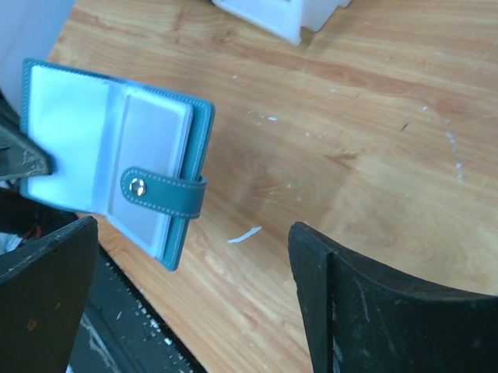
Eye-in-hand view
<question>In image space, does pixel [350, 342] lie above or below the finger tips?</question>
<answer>below</answer>
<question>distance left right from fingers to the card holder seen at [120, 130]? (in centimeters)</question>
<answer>left by 5.0 cm</answer>
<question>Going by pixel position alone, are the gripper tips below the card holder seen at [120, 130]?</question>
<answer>yes</answer>
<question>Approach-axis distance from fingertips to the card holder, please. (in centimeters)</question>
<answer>8.5 cm</answer>
